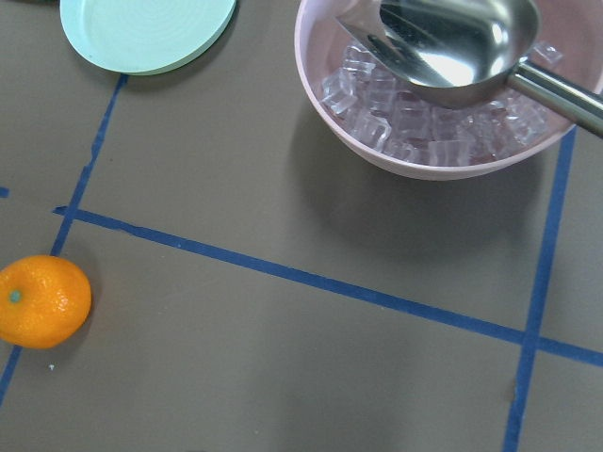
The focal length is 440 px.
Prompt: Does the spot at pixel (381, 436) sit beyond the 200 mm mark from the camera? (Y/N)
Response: Y

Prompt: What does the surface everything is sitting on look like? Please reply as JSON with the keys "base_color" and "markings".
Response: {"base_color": "gray", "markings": "crossing blue lines"}

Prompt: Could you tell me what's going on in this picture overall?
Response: A shiny metal scoop is held over a pale pink bowl filled with clear, ice-like cubes. An orange fruit sits at the left, and part of a pale plate shows at the top left. Everything rests on a gray surface crossed by blue lines.

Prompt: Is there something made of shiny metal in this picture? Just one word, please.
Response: Yes

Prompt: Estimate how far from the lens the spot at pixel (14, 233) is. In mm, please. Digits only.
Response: 407

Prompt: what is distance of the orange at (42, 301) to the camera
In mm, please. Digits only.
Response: 337

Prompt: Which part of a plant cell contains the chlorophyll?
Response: The chloroplasts

